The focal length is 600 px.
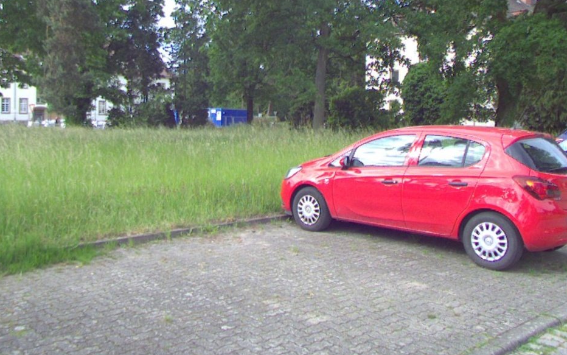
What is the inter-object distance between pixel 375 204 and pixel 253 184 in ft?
7.62

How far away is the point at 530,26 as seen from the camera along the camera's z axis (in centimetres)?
3332

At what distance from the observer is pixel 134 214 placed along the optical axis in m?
7.77

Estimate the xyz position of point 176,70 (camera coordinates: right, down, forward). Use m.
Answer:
(-9.34, -8.99, 51.76)

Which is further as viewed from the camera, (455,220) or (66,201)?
(66,201)

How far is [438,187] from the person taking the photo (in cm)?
720

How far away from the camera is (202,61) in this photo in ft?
171

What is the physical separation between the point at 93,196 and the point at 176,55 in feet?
152

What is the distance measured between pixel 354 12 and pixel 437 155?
24.1 m

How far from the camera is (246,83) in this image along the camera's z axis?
5186 cm

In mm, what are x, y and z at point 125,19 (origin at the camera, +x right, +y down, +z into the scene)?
(-13738, -13189, 50642)

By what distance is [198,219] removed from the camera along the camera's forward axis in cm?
808

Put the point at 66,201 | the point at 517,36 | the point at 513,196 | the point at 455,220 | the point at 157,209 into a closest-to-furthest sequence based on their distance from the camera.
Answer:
1. the point at 513,196
2. the point at 455,220
3. the point at 66,201
4. the point at 157,209
5. the point at 517,36

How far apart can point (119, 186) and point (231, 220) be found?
5.84ft

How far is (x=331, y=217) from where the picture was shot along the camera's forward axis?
8413mm

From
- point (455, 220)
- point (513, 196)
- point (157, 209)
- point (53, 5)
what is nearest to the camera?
point (513, 196)

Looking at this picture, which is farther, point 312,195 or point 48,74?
point 48,74

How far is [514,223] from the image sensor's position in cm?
669

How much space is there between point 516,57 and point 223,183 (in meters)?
28.5

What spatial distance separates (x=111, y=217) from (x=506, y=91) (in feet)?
113

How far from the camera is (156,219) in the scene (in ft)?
25.7

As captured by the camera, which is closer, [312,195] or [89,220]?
[89,220]

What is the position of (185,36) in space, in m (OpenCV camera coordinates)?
(-8.42, -11.59, 50.50)
